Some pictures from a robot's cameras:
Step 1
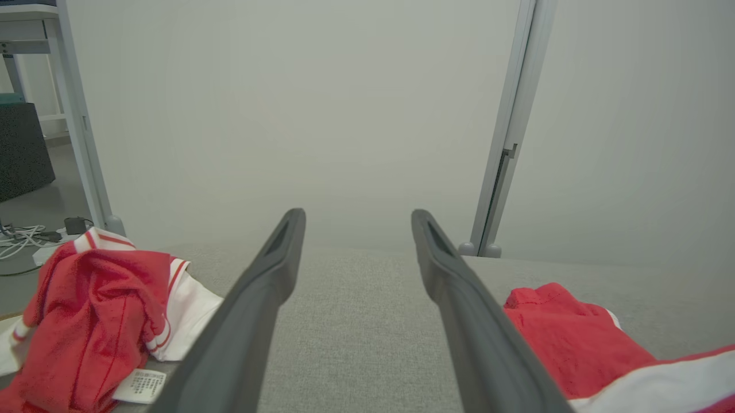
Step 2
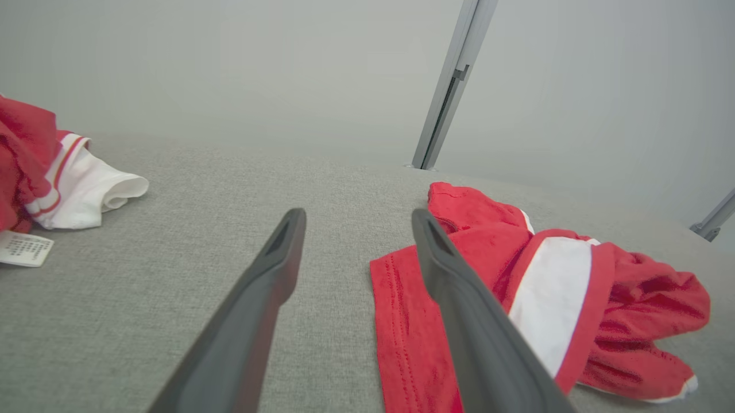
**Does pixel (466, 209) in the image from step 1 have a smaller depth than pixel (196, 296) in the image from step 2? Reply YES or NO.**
NO.

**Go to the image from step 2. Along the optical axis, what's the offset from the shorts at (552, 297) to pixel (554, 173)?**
61.0 cm.

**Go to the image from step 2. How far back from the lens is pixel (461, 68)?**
62.2 cm.

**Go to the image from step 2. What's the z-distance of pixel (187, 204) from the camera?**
25.4 cm.

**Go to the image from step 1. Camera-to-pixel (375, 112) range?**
61.8 cm.

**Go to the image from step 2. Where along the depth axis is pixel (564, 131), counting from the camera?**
71.7 cm.

